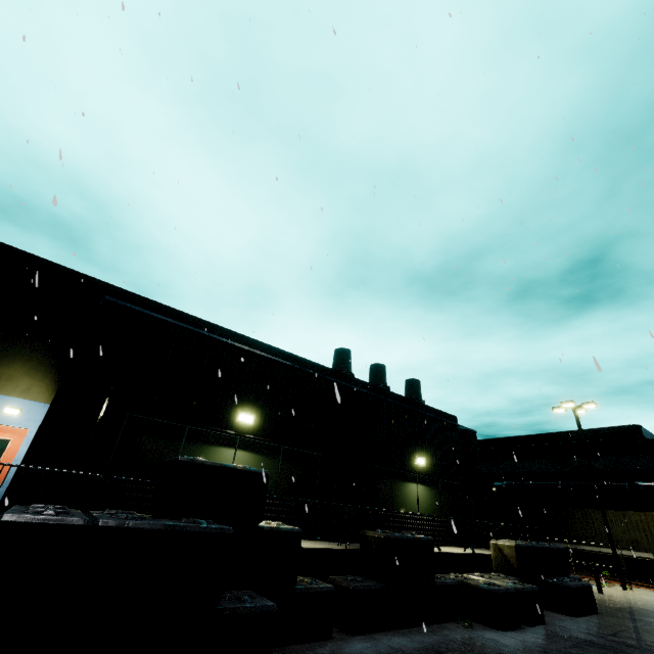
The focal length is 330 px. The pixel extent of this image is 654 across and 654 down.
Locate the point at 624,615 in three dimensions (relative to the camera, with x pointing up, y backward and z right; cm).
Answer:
(-1000, -1133, 1032)

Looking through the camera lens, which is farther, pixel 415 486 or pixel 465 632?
pixel 415 486

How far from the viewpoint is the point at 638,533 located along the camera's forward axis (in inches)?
872

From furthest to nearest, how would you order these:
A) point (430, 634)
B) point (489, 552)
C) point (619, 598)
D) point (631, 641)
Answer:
1. point (619, 598)
2. point (489, 552)
3. point (631, 641)
4. point (430, 634)

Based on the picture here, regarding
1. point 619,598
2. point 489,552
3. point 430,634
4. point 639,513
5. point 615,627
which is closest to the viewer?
point 430,634

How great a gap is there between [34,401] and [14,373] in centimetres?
132

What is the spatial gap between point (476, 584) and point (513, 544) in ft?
11.4

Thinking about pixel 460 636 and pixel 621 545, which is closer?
pixel 460 636

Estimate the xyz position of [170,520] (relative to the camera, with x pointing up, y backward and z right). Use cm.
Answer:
(-315, -532, -255)

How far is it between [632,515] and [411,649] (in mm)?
26266

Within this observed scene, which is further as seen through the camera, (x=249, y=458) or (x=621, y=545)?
(x=621, y=545)

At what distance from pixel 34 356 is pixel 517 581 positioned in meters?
19.3

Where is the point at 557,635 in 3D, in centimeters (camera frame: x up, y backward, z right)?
(-784, -832, 586)

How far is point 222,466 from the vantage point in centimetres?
638

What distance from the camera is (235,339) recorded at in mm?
18562

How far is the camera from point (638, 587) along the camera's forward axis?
60.6 ft

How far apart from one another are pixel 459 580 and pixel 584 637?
304 cm

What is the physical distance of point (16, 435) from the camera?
1248 centimetres

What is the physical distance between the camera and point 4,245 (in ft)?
44.5

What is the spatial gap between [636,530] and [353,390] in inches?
986

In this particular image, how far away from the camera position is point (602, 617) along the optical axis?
10688mm

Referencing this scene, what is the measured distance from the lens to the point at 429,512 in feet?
43.7

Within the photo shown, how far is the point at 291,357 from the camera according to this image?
20.5 metres
